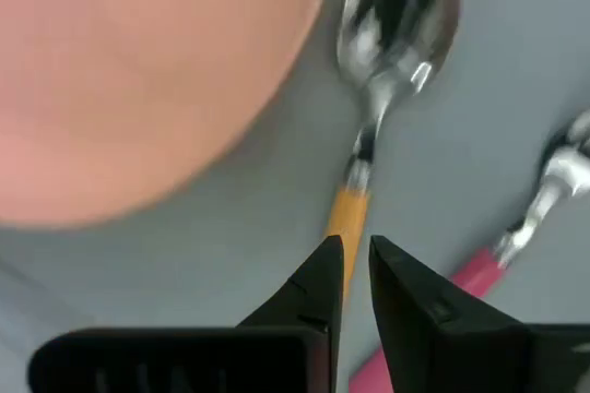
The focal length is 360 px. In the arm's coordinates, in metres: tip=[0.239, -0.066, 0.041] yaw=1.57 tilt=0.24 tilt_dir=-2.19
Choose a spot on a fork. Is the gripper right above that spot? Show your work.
Fork: at (573, 174)
Where the gripper would land: (375, 212)
Gap right in the picture ≈ 0.079 m
Gap up in the picture ≈ 0.019 m
Picture right, in the arm's axes = (cos(yaw), sin(yaw)) = (cos(1.57), sin(1.57)) = (0.001, 1.000)
Picture up, in the arm's axes = (-sin(yaw), cos(yaw)) = (-1.000, 0.001)
Move = gap right * picture right + gap up * picture up = 0.079 * (0.001, 1.000) + 0.019 * (-1.000, 0.001) = (-0.019, 0.079) m
New position = tip + move = (0.239, -0.066) + (-0.019, 0.079) = (0.220, 0.013) m
Length of the move = sqrt((-0.019)^2 + 0.079^2) = 0.081 m
Lined up (within 0.02 m)? 0.081 >= 0.02, so no
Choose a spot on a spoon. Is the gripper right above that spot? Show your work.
Spoon: at (385, 81)
Where the gripper would land: (375, 212)
Gap right in the picture ≈ 0.002 m
Gap up in the picture ≈ 0.055 m
Picture right, in the arm's axes = (cos(yaw), sin(yaw)) = (cos(1.57), sin(1.57)) = (0.001, 1.000)
Picture up, in the arm's axes = (-sin(yaw), cos(yaw)) = (-1.000, 0.001)
Move = gap right * picture right + gap up * picture up = 0.002 * (0.001, 1.000) + 0.055 * (-1.000, 0.001) = (-0.055, 0.002) m
New position = tip + move = (0.239, -0.066) + (-0.055, 0.002) = (0.184, -0.064) m
Length of the move = sqrt((-0.055)^2 + 0.002^2) = 0.055 m
Lined up (within 0.02 m)? 0.055 >= 0.02, so no
